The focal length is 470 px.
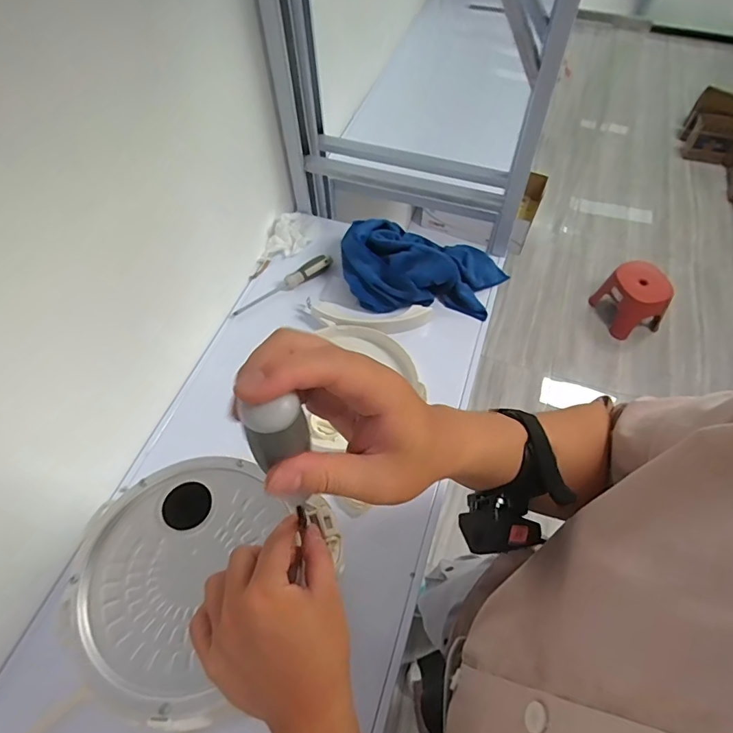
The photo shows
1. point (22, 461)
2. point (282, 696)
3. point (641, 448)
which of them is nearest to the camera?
point (282, 696)

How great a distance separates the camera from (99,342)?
74.5 cm

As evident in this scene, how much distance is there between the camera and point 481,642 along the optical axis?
0.35 m

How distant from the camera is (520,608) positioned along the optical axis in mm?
337

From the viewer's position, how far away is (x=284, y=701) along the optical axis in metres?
0.30

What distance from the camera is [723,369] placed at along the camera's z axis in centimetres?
168.8

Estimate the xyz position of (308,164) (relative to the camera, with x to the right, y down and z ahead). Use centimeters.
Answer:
(-10.3, -36.6, 86.2)

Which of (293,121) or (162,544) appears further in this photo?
(293,121)

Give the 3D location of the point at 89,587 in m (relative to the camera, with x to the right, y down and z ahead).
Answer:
(-0.217, 0.174, 0.378)

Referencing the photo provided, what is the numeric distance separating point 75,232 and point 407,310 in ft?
1.65

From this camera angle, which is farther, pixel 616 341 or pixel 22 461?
pixel 616 341

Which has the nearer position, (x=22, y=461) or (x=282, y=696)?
(x=282, y=696)

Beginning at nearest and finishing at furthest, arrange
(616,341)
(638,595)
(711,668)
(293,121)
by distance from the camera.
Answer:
(711,668) < (638,595) < (293,121) < (616,341)

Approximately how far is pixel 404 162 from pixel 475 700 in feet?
2.63

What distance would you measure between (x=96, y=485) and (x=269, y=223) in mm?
509

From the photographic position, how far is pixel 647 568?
0.779ft

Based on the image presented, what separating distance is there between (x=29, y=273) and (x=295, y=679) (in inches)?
26.87

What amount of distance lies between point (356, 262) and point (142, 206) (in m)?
0.33

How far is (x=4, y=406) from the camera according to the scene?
68.8cm

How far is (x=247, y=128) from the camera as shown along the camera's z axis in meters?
0.74

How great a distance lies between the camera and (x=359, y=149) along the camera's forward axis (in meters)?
0.87

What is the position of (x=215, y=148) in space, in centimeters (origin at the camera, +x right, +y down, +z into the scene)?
(-22.8, -33.1, 72.7)

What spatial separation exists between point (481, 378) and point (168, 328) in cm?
132.3
